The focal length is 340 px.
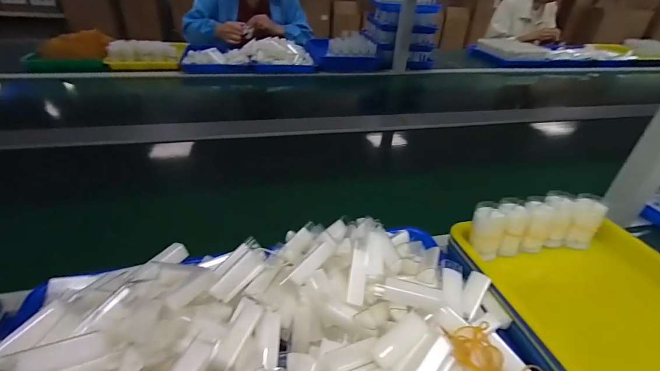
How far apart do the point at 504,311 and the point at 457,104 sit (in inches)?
88.43

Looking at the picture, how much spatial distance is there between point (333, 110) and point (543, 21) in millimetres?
1286

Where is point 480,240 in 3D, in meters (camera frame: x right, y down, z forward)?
(0.193, 0.070, 0.440)

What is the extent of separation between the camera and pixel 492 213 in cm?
41.8

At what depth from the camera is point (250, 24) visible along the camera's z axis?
4.679 ft

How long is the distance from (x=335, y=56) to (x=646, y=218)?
1026mm

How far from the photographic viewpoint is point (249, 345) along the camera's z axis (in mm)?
296

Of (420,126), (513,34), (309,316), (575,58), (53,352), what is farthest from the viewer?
(513,34)

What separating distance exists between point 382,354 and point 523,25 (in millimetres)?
2096

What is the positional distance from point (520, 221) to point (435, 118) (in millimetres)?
873

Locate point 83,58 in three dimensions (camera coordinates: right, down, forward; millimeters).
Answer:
(-911, -468, 1260)

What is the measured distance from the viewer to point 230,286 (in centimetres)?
34.7

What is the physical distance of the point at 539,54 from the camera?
149.1 cm

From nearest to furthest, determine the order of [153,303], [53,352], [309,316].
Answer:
[53,352] < [153,303] < [309,316]

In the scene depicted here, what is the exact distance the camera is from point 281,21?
1570 millimetres

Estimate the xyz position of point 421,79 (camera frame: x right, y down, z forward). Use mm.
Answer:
(374, -433, 1390)

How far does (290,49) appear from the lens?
4.150 ft

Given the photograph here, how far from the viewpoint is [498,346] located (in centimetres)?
32.6

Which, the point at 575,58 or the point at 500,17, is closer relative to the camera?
the point at 575,58

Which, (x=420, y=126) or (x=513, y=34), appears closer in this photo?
(x=420, y=126)

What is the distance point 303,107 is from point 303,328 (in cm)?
149.1

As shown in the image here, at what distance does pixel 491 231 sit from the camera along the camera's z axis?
428 millimetres

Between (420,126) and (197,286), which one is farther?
(420,126)
